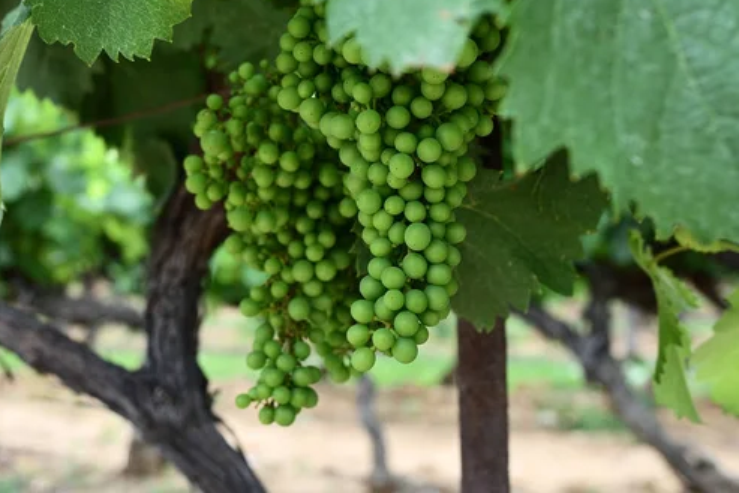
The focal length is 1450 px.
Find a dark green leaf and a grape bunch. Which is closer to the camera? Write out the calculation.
Dark green leaf: pixel (669, 331), depth: about 75.4 cm
Grape bunch: pixel (394, 170), depth: about 56.7 cm
Comparison: 56.7 < 75.4
Closer to the camera: grape bunch
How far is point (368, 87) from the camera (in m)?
0.562
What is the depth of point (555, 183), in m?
0.715
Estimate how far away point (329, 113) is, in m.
0.588
